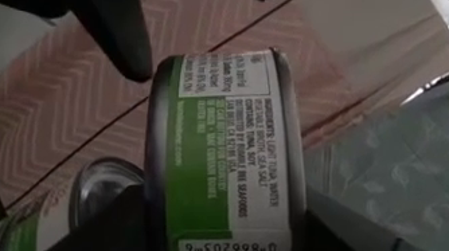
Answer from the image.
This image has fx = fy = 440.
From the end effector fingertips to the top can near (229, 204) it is 17 millimetres.
